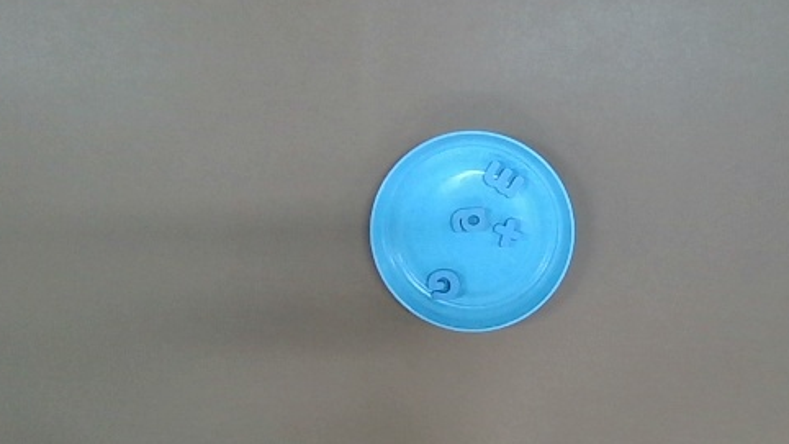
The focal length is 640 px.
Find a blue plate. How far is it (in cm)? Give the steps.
Position in the image: (470, 215)
Endpoints: (370, 231), (573, 231)
Size in pixels = 573 - 370 = 203 px
Physical size ≈ 19.7 cm
Depth = focal length * physical size / size in pixels = 640 * 19.7 / 203 = 62.1 cm
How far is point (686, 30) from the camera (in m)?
0.590
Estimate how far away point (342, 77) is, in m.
0.608
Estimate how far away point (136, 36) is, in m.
0.605
